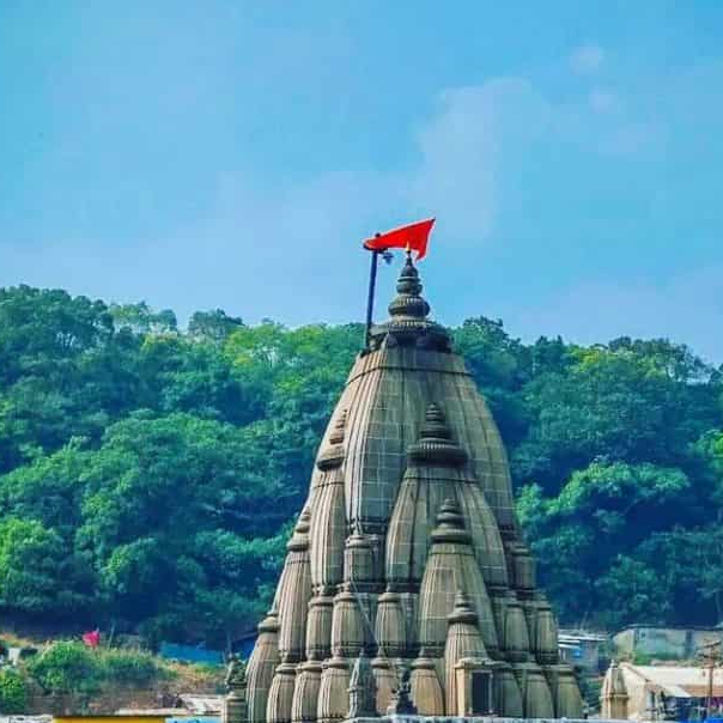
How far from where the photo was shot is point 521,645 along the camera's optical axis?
43.7 metres

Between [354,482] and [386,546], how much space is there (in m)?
1.66

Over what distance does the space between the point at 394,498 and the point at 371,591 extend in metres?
2.24

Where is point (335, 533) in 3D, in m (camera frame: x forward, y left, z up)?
(45.54, 0.53, -3.56)

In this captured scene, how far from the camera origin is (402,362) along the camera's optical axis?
153 ft

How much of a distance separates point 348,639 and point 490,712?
3.46m

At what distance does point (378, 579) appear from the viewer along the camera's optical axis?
44136mm

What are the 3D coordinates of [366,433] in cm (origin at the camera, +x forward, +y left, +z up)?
(4569, -11, -151)

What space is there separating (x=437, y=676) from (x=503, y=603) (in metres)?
2.76

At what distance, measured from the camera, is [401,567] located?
43.8m

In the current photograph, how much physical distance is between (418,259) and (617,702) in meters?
11.0

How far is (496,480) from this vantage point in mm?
46188

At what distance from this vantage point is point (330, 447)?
155 ft

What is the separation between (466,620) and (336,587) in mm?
3933

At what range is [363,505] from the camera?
45.1 meters

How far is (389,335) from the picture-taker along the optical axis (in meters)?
47.1

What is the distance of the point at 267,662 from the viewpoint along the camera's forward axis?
152ft

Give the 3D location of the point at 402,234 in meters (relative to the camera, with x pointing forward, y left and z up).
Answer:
(48.44, -0.91, 2.80)
